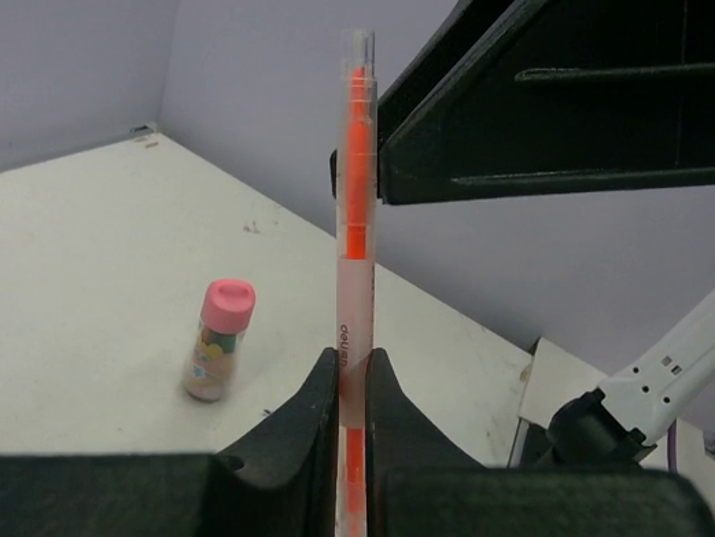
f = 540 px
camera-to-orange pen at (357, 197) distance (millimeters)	134
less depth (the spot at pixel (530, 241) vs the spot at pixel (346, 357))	spot at pixel (346, 357)
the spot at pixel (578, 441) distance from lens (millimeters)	472
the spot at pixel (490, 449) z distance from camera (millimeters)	595
